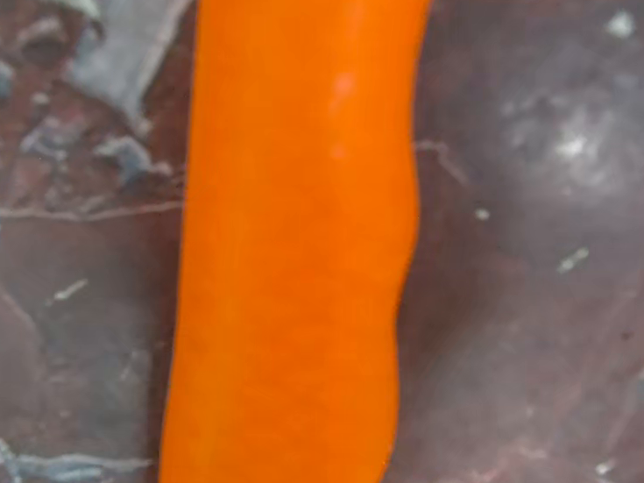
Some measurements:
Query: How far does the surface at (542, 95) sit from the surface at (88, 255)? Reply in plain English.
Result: The distance is about 5.3 cm.
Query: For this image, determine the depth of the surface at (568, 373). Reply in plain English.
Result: 8.3 cm, roughly.
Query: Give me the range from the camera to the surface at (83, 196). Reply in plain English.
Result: Close to 6.5 cm.
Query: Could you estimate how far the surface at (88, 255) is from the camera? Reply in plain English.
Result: Around 6.9 cm.
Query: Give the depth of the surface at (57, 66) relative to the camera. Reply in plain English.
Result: Maybe 5.7 cm.
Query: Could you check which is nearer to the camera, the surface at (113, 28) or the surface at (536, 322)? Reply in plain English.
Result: The surface at (113, 28), by the look of it.
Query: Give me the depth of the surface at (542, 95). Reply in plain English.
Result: 6.3 cm.
